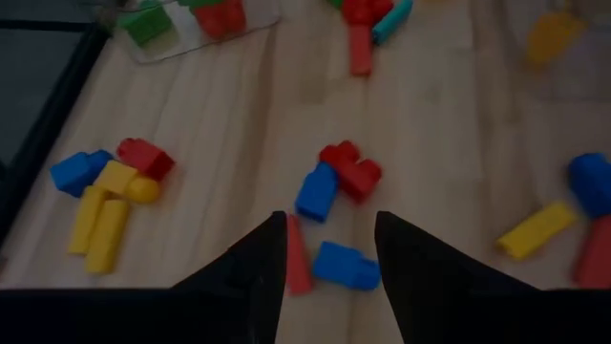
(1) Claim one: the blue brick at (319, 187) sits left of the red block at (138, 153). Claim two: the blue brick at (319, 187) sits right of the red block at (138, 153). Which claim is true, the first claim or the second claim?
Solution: The second claim
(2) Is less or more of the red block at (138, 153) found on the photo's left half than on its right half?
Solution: More
